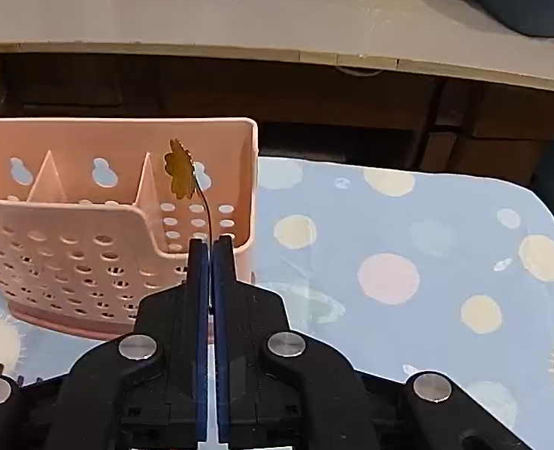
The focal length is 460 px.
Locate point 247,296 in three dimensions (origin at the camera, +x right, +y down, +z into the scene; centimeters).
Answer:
(-0.6, 1.6, 10.0)

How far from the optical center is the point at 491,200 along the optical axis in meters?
0.41

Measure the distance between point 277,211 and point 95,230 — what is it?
0.649 ft

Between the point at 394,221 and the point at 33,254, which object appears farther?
the point at 394,221

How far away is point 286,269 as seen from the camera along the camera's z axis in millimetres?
357

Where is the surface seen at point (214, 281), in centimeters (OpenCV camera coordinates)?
(-1.4, 1.3, 10.6)

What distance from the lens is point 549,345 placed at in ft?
1.03

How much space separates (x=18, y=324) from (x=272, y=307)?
29.0 cm

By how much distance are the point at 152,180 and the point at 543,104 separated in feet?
2.20

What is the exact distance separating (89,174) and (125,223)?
0.258ft

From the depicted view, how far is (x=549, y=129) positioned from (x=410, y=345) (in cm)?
59.7

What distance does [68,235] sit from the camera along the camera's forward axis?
22.1cm

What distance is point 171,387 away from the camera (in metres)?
0.08

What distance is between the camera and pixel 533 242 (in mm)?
378

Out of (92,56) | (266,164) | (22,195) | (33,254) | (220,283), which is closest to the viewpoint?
(220,283)

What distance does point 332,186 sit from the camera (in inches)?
16.27

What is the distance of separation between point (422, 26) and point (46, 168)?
1.668 feet

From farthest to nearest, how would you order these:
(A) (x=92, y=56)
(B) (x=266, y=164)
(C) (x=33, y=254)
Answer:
(A) (x=92, y=56)
(B) (x=266, y=164)
(C) (x=33, y=254)

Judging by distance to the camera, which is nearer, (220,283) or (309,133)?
(220,283)

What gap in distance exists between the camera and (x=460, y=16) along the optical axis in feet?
1.94

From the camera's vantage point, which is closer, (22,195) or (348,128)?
(22,195)

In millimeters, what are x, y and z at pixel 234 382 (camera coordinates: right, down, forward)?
(-7, 28, 78)

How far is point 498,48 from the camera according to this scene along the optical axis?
1.783 feet
